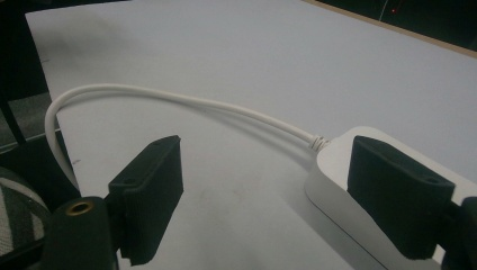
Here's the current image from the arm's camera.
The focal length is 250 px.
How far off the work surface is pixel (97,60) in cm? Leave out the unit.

0.0

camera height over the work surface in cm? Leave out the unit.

14.5

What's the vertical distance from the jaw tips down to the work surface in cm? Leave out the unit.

6.4

